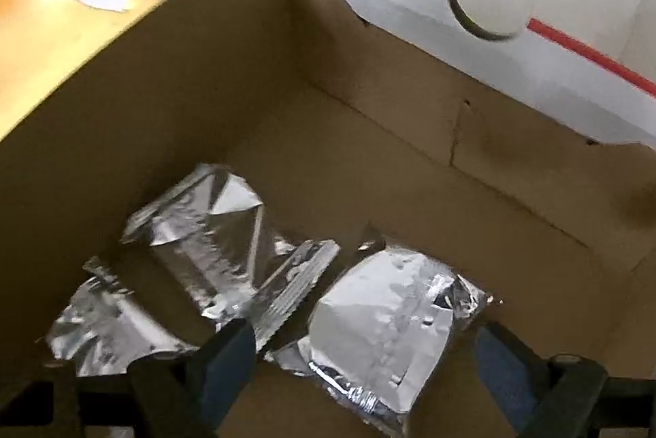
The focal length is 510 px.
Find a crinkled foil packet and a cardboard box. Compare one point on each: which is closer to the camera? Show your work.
Crinkled foil packet: at (391, 315), depth ≈ 21.6 cm
Cardboard box: at (334, 71), depth ≈ 28.7 cm
Comparison: 21.6 < 28.7
Closer to the camera: crinkled foil packet
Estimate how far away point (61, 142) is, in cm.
19.0
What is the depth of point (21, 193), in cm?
18.3
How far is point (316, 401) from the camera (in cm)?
21.7
